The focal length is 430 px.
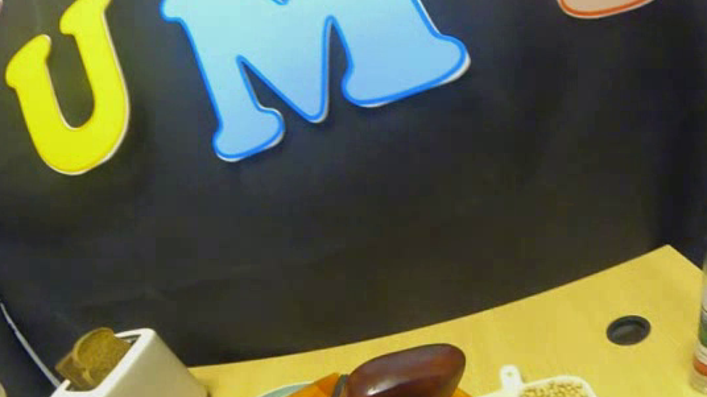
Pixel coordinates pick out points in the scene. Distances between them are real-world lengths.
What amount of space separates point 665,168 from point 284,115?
0.468m

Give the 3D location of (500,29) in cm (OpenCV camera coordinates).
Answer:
(15.4, -20.2, 39.3)

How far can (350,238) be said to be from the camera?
519mm

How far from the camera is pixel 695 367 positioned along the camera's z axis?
0.250m

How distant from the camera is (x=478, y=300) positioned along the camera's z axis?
520 millimetres

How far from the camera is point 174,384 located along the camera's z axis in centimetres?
50.9

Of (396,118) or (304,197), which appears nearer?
(396,118)

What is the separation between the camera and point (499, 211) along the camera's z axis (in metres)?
0.469

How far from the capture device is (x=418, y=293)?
53.2cm

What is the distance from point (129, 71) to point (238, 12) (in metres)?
0.194

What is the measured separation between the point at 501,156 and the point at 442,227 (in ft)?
0.389

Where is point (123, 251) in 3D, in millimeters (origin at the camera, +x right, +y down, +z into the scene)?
(-372, 97, 605)

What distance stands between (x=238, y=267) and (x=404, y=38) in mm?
401

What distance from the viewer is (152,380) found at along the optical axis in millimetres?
470

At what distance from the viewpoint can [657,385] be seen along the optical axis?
11.22 inches

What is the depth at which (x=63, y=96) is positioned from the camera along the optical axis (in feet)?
1.808

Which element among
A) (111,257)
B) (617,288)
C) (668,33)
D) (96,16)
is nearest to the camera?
(668,33)

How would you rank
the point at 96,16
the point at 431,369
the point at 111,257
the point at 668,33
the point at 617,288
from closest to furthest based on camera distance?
the point at 431,369 → the point at 668,33 → the point at 617,288 → the point at 96,16 → the point at 111,257

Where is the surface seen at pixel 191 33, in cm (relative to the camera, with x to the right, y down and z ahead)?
(-20.8, -23.6, 47.2)

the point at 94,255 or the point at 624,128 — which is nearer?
the point at 624,128

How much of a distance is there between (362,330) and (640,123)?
47.6 cm

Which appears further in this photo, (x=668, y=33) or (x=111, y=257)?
(x=111, y=257)

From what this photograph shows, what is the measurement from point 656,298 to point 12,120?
1.030 metres
